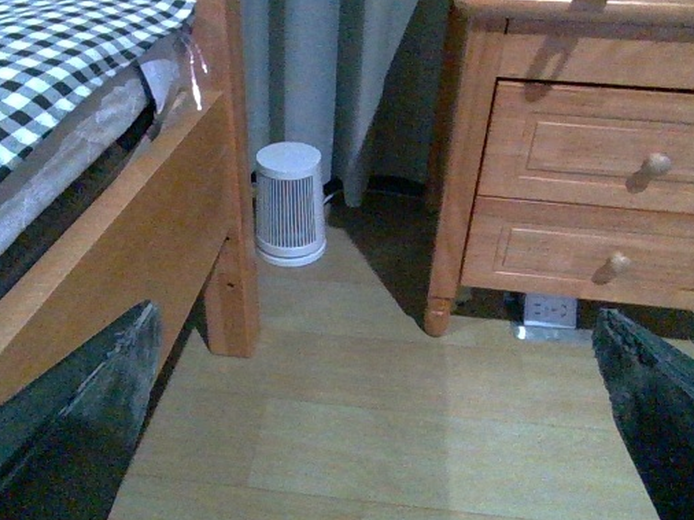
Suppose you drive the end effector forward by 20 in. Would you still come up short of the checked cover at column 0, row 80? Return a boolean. false
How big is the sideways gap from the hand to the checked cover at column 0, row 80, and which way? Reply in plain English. Centering the tool tip on the checked cover at column 0, row 80 calls for a sideways translation of 18.5 cm to the left.
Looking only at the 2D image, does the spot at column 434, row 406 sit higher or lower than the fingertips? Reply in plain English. The spot at column 434, row 406 is lower in the 2D image.
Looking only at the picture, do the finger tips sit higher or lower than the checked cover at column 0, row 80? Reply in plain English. In the picture, the finger tips appear lower than the checked cover at column 0, row 80.
